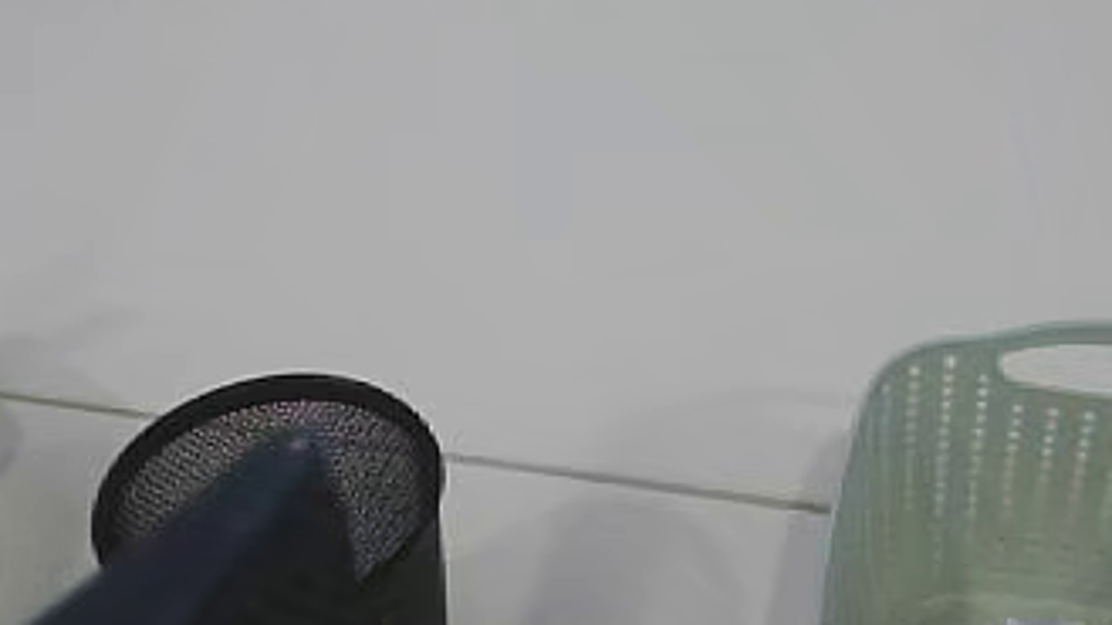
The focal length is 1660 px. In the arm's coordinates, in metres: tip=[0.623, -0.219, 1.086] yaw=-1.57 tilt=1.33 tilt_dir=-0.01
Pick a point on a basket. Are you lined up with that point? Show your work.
Basket: at (1002, 498)
Going straight down, the gripper lands: below the picture
Offset right in the picture ≈ 0.091 m
Offset up in the picture ≈ 0.252 m
Picture right, in the arm's axes = (cos(yaw), sin(yaw)) = (cos(-1.57), sin(-1.57)) = (0.001, -1.000)
Picture up, in the arm's axes = (-sin(yaw), cos(yaw)) = (1.000, 0.001)
Move = offset right × picture right + offset up × picture up = 0.091 × (0.001, -1.000) + 0.252 × (1.000, 0.001) = (0.252, -0.091) m
New position = tip + move = (0.623, -0.219) + (0.252, -0.091) = (0.875, -0.310) m
Length of the move = √(0.252² + (-0.091)²) = 0.268 m
Lined up (within 0.02 m)? 0.268 ≥ 0.02, so no
